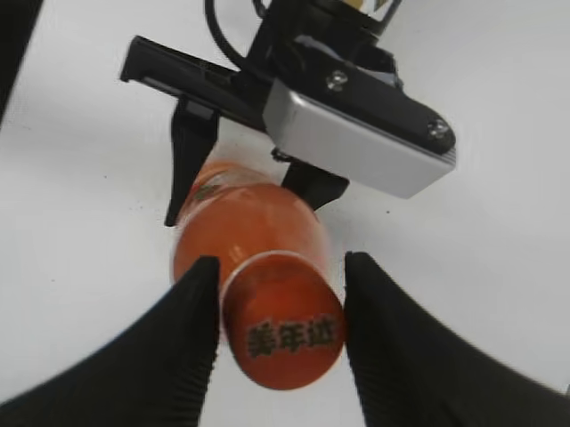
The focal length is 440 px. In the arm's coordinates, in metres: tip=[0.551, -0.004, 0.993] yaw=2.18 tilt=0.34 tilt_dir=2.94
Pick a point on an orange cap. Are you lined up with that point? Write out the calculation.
Orange cap: at (283, 326)
Going straight down, the gripper lands at: (282, 289)
Offset right in the image ≈ -0.005 m
Offset up in the image ≈ -0.002 m
Image right, in the arm's axes = (cos(yaw), sin(yaw)) = (cos(2.18), sin(2.18)) = (-0.572, 0.820)
Image up, in the arm's axes = (-sin(yaw), cos(yaw)) = (-0.820, -0.572)
Move = offset right * image right + offset up * image up = -0.005 * (-0.572, 0.820) + (-0.002) * (-0.820, -0.572) = (0.004, -0.003) m
Goal = tip + move = (0.551, -0.004) + (0.004, -0.003) = (0.555, -0.007) m
Length of the move = sqrt(0.004^2 + (-0.003)^2) = 0.005 m
Lined up (within 0.02 m)? 0.005 < 0.02, so yes
